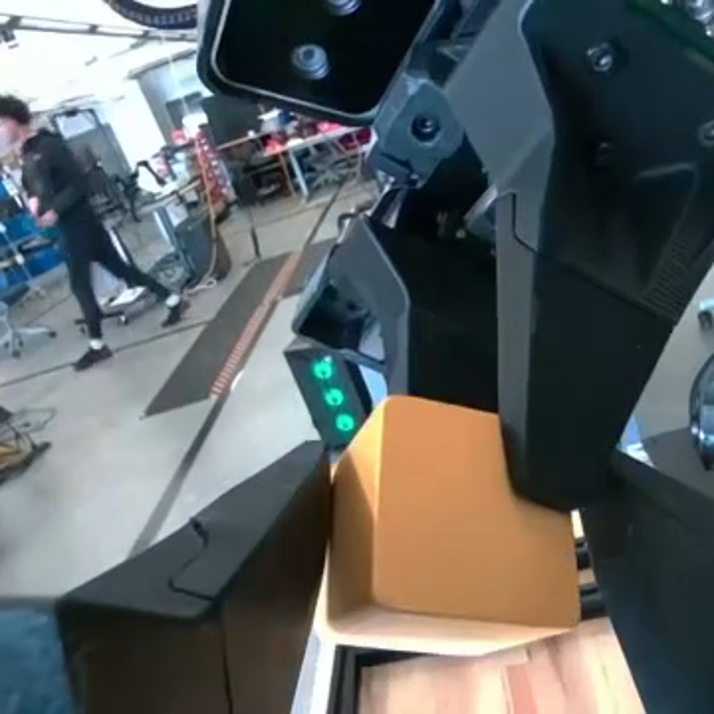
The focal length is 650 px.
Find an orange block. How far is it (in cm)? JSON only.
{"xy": [453, 576], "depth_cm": 8.8}
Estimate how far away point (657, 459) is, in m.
0.628
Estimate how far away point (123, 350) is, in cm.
497.1
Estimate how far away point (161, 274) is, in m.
5.538
